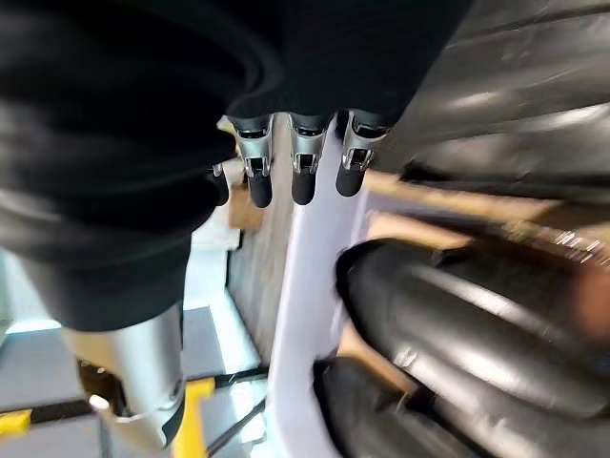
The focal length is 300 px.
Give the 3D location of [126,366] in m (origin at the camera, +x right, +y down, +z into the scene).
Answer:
(-0.041, 0.031, 0.075)

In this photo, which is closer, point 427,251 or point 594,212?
point 594,212

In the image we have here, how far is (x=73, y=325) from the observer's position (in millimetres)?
67

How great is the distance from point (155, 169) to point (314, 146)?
0.321 ft

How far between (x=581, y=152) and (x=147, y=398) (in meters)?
0.226

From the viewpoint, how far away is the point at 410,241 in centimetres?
26.8

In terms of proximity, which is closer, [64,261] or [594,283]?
[64,261]

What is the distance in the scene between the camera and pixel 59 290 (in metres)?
0.060

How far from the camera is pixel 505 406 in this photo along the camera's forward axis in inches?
7.66

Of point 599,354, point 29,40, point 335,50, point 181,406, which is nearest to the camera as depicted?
point 29,40

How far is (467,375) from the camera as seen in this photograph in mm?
216

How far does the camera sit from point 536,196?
177mm

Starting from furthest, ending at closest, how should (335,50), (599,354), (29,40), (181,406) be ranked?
(599,354)
(181,406)
(335,50)
(29,40)

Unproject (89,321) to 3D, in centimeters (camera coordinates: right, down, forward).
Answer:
(-4.4, 1.7, 6.6)

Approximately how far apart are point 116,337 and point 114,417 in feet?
0.094

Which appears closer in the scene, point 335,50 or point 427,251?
point 335,50

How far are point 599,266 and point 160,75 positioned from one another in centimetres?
22.1

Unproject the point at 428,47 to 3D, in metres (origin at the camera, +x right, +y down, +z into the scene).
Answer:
(0.029, -0.042, 0.064)

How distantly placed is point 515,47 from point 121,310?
0.234 metres

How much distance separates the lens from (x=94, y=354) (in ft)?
0.237

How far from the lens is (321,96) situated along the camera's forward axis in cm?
7.4

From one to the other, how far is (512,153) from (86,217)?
222 millimetres

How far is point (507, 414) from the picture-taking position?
0.194 m
